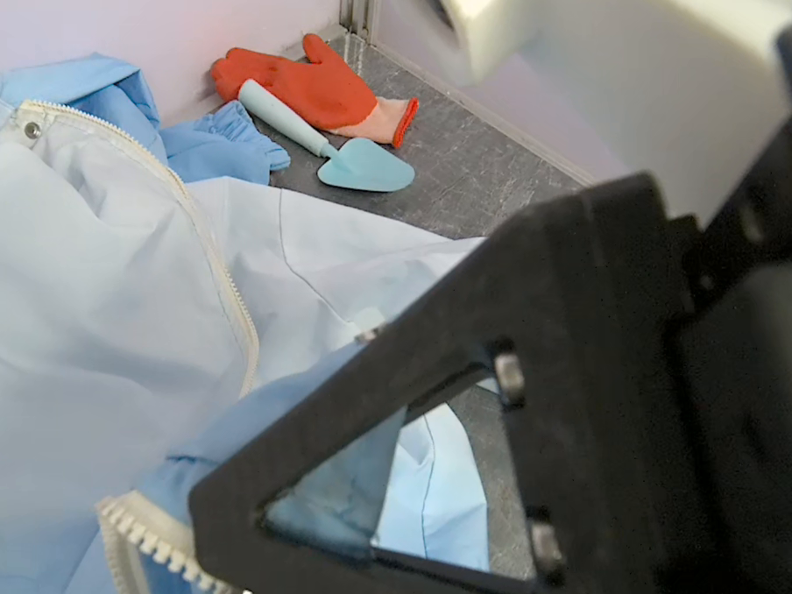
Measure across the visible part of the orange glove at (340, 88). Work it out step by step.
Physical size ≈ 21.3 cm
Edge pixels: (226, 54), (415, 111)
Apparent size = √((415 - 226)² + (111 - 54)²) = 197 px
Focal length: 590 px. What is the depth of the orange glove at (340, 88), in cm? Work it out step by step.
Distance = focal length × physical size / apparent size = 590 × 21.3 / 197 = 63.8 cm
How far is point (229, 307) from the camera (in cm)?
41.3
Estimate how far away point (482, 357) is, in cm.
7.9
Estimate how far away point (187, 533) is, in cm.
11.2
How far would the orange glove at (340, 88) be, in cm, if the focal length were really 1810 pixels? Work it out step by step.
Distance = focal length × physical size / apparent size = 1810 × 21.3 / 197 = 195.7 cm
